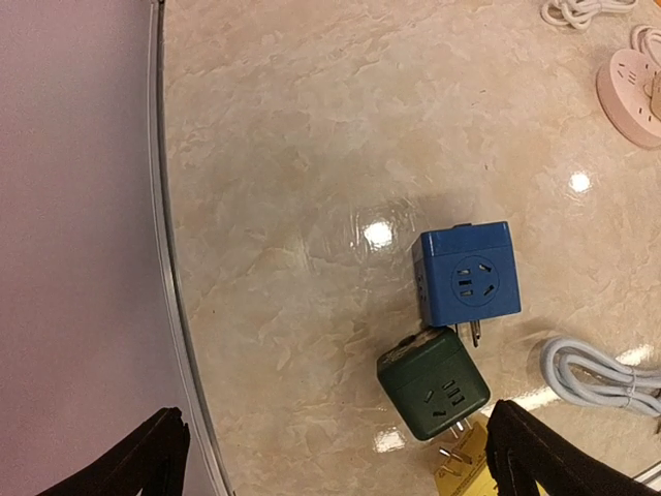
From the camera's view, the hand is located, with respect to the dark green cube adapter @ (430, 377), on the left.
The correct sideways move for the gripper to line up with the blue cube @ (465, 262) is to the right.
Vertical direction in the photo, the blue cube @ (465, 262) to the dark green cube adapter @ (430, 377): down.
